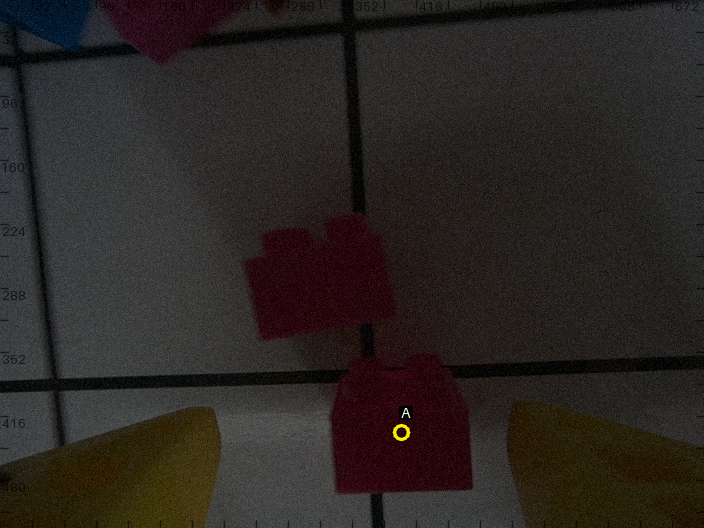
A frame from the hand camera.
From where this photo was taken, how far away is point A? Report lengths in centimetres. 9 centimetres, roughly.
